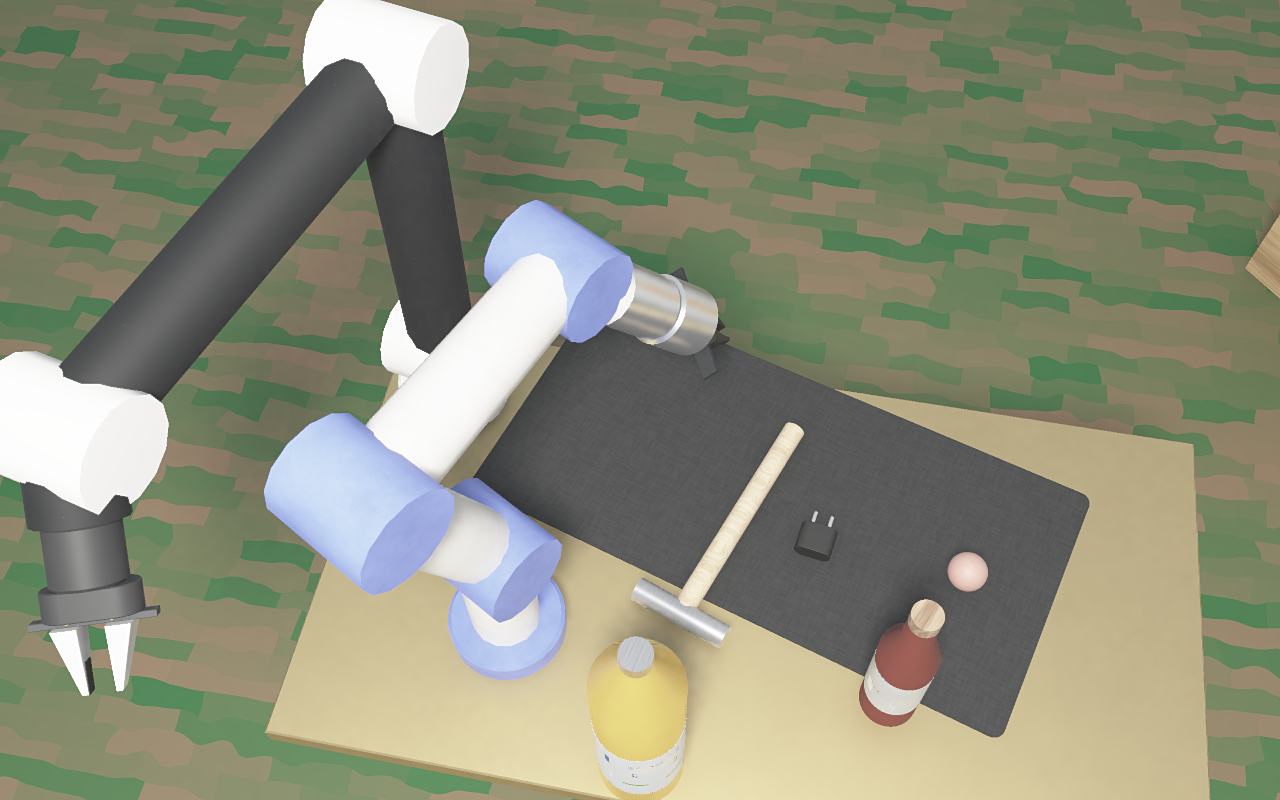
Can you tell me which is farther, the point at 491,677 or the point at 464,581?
the point at 491,677

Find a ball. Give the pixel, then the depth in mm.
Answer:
(967, 571), 1324 mm

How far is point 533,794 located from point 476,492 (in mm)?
1019

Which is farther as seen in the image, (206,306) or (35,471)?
(206,306)

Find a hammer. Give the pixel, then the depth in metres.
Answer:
[719,551], 1.357 metres

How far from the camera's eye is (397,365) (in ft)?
4.59

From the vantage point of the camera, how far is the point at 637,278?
47.35 inches

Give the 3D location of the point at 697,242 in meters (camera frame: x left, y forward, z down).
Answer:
(-0.122, 2.620, -0.335)

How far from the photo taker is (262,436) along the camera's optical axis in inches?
93.81

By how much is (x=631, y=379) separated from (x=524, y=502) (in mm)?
208

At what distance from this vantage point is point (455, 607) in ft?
4.33

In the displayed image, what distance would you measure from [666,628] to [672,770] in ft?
0.62

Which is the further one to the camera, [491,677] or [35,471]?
[491,677]

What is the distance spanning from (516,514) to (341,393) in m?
1.36

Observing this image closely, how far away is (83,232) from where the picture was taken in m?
2.66

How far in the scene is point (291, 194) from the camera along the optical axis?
1.01 metres

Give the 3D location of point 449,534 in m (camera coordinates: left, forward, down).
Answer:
(0.155, 1.003, 0.110)

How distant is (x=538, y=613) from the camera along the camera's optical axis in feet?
4.26

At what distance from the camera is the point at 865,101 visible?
2.83 m
